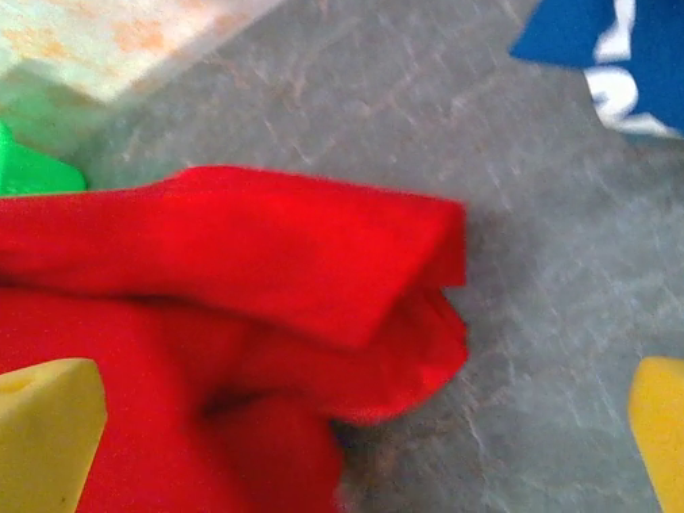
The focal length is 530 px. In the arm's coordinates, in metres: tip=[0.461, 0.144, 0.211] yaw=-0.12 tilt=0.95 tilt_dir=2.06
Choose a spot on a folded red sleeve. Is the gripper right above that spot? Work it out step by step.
Folded red sleeve: pixel (252, 256)
Going straight down, the gripper lands at: (629, 352)
Gap right in the picture ≈ -0.115 m
Gap up in the picture ≈ 0.041 m
Picture right, in the arm's axes = (cos(yaw), sin(yaw)) = (cos(-0.12), sin(-0.12)) = (0.993, -0.120)
Picture up, in the arm's axes = (-sin(yaw), cos(yaw)) = (0.120, 0.993)
Move = gap right * picture right + gap up * picture up = -0.115 * (0.993, -0.120) + 0.041 * (0.120, 0.993) = (-0.109, 0.055) m
Target = tip + move = (0.461, 0.144) + (-0.109, 0.055) = (0.352, 0.199) m
Length of the move = sqrt((-0.109)^2 + 0.055^2) = 0.122 m
Lined up (within 0.02 m)? 0.122 >= 0.02, so no
